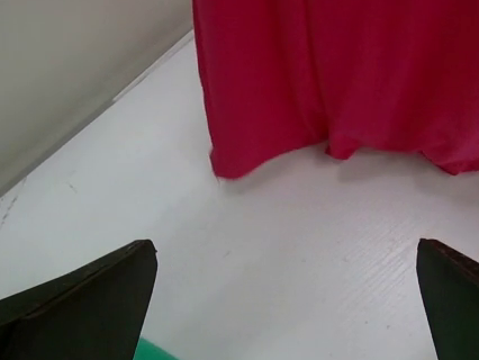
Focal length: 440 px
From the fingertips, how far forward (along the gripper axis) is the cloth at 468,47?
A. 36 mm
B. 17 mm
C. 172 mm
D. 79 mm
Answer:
C
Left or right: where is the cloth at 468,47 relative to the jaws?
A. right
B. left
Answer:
A
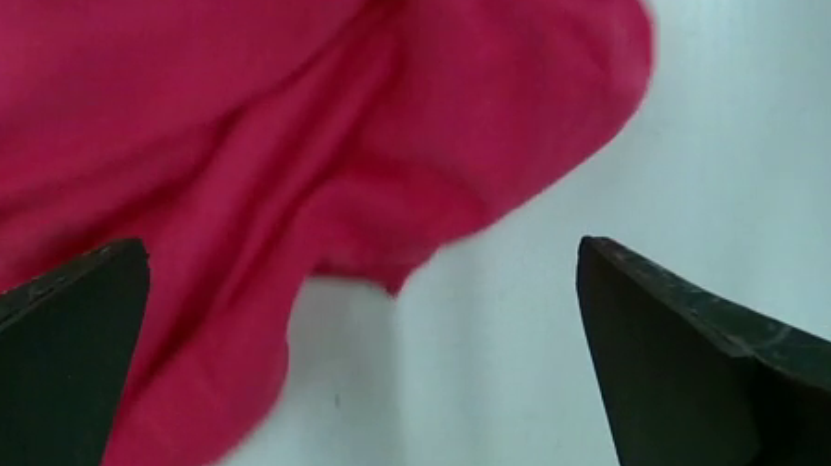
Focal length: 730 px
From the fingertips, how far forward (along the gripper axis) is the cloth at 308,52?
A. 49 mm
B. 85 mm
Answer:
B
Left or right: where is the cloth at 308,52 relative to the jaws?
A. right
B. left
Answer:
B
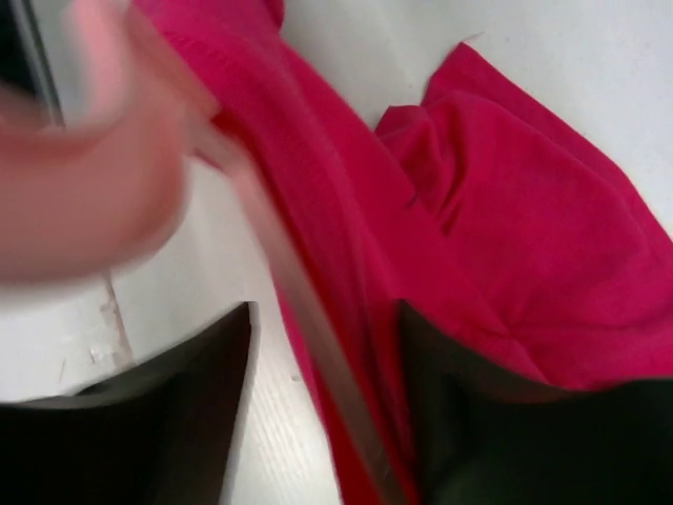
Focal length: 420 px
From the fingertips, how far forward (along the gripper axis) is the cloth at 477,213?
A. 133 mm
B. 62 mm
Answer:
A
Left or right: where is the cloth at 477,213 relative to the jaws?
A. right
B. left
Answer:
A
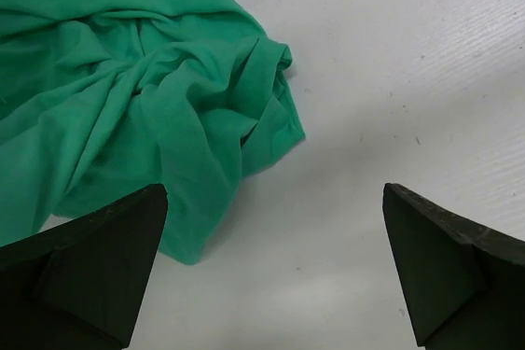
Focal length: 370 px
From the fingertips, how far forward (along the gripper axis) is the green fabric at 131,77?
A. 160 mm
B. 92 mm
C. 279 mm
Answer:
B
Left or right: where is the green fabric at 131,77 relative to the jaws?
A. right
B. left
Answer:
B
